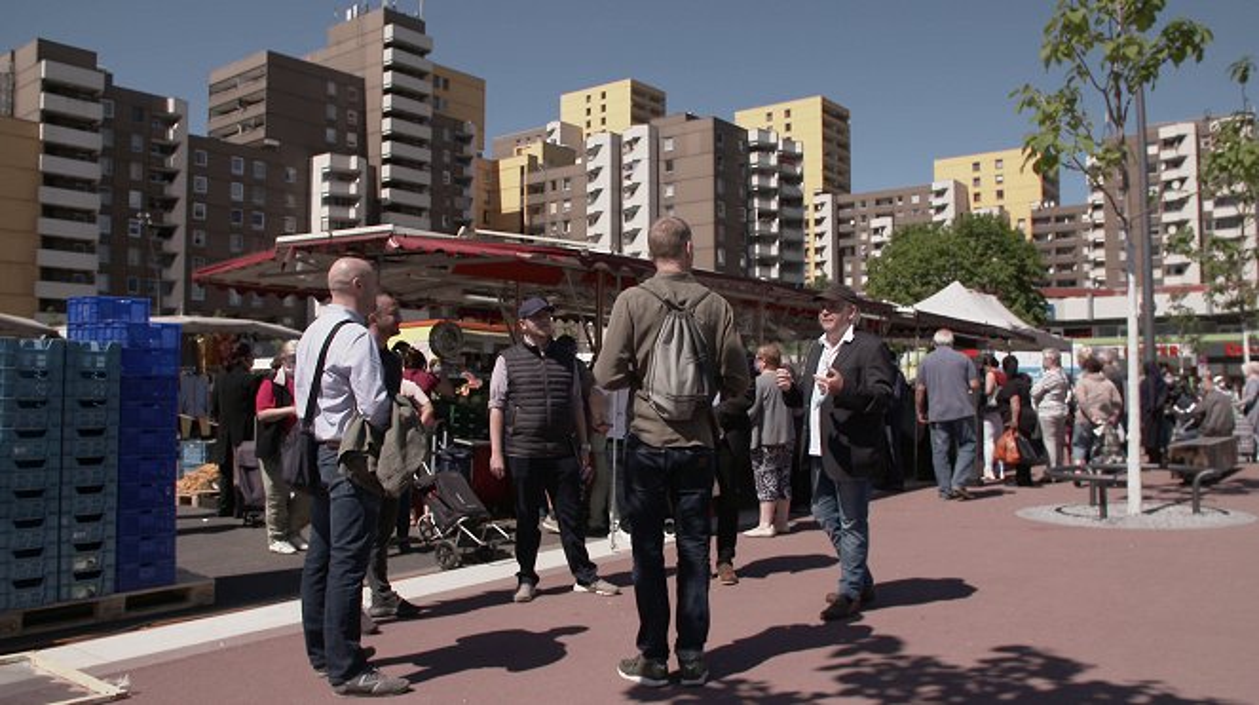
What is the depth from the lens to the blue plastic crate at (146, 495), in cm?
630.9
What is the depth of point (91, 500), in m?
6.047
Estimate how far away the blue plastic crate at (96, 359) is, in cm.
612.1
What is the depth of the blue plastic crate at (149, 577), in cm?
629.7
